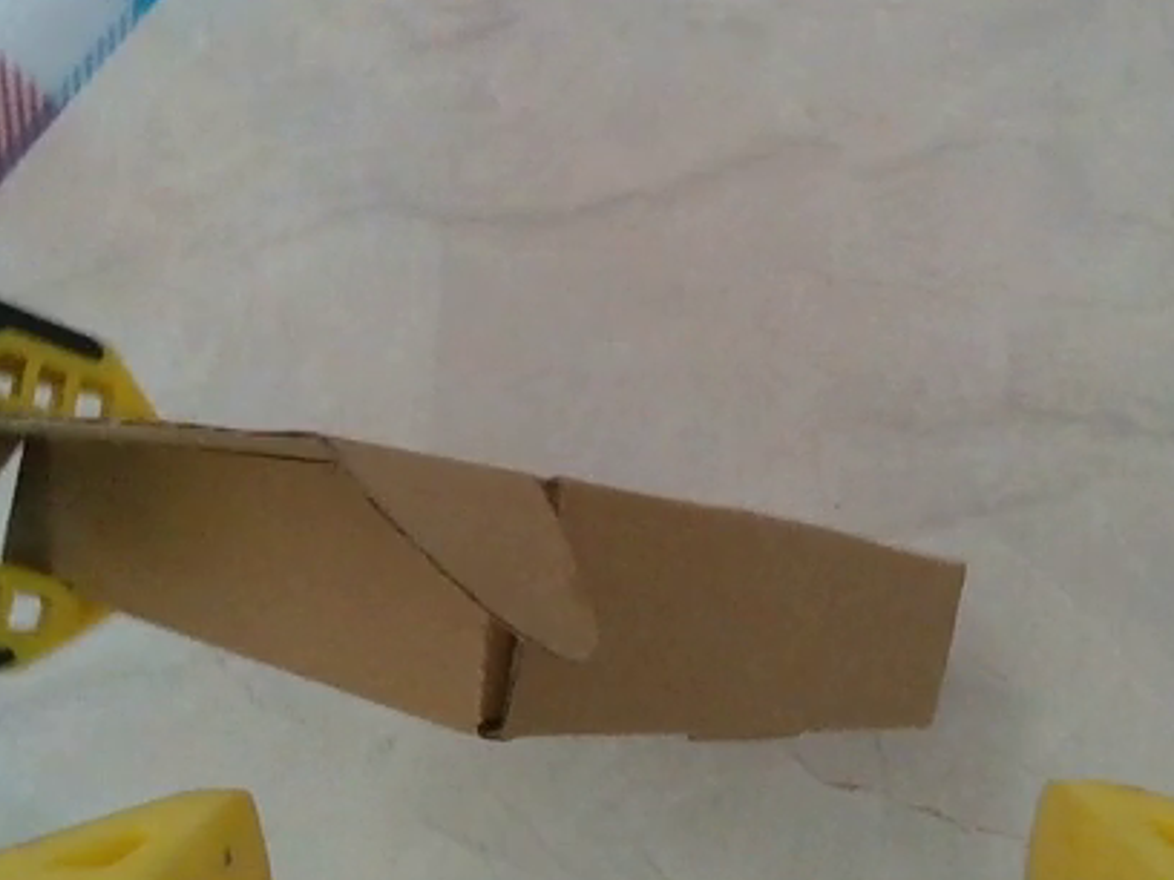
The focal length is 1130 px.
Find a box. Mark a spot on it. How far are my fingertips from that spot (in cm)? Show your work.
Where the fingertips would meet: at (643, 847), depth ≈ 9.3 cm
Box: at (487, 602), depth ≈ 14.3 cm
Forward = object depth − fingertip depth = 14.3 − 9.3 = 5.0 cm
Right of the fingertips ≈ -1.9 cm
Down from the fingertips ≈ -1.2 cm
Distance = √(forward² + right² + down²) = √(5.0² + (-1.9)² + (-1.2)²) = 5.5 cm
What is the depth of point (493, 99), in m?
0.532
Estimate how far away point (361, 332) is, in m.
0.490
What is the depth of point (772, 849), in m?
0.309
